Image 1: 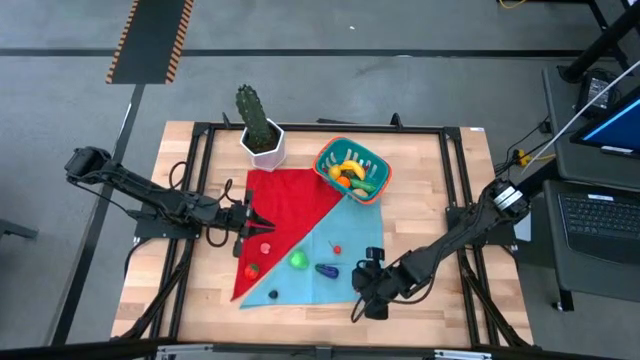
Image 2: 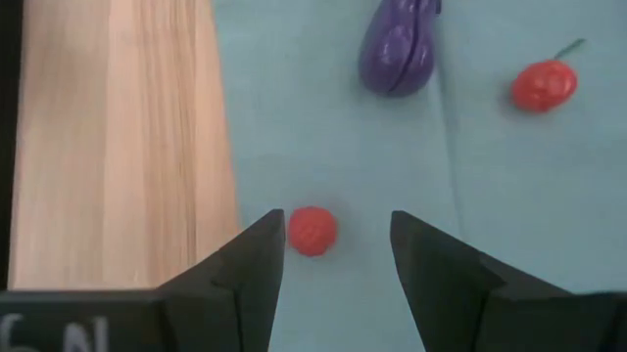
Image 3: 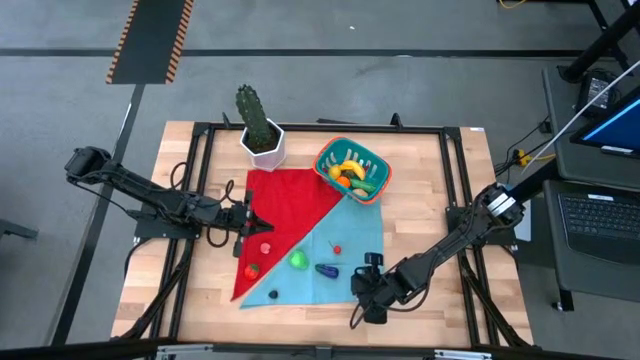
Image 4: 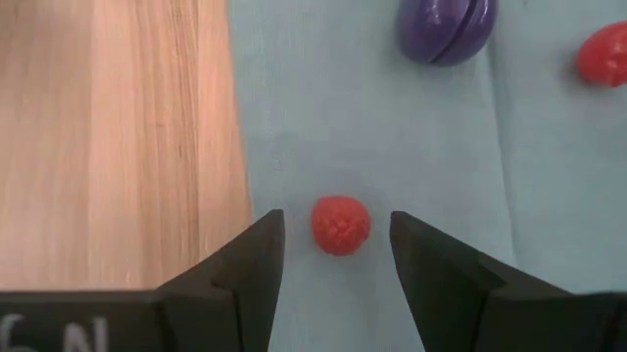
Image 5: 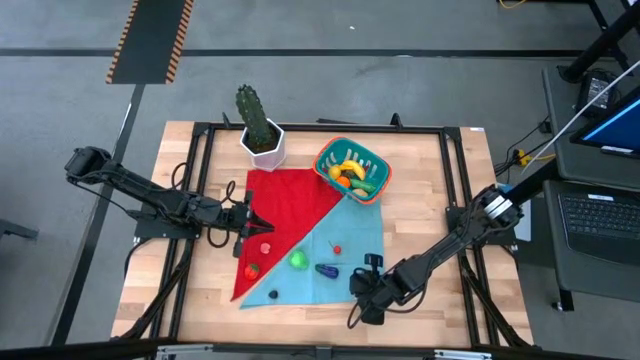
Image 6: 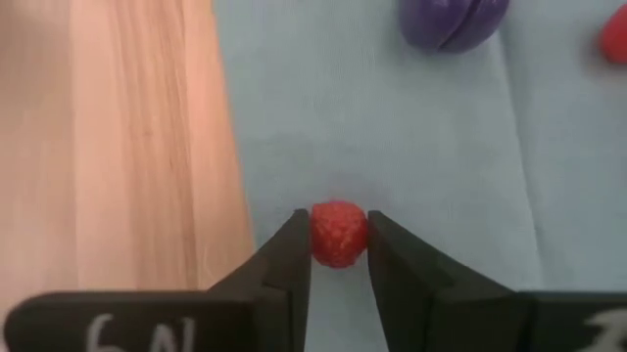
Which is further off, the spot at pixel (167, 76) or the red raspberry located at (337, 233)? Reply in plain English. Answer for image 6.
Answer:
The spot at pixel (167, 76) is the more distant one.
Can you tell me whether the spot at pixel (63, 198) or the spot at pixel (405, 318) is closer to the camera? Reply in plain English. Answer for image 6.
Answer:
The nearer one is the spot at pixel (405, 318).
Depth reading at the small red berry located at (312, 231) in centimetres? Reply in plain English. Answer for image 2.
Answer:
13.3 cm from the camera.
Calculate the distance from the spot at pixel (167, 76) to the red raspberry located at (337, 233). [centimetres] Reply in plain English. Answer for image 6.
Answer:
I'd say 9.3 cm.
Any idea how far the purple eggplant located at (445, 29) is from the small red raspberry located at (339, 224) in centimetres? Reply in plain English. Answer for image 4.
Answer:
I'd say 7.5 cm.
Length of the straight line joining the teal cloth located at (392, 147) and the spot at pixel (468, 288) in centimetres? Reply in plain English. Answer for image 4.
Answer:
roughly 7.2 cm
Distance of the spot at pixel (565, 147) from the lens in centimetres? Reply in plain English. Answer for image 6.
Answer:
Estimated at 11.9 cm.
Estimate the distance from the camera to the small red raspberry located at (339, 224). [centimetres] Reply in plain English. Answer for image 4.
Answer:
It's about 10.7 cm away.
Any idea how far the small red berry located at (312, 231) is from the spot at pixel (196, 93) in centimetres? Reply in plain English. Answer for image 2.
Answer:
Estimated: 9.4 cm.
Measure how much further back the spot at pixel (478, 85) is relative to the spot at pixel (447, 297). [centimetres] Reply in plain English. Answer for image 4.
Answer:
by 5.8 cm
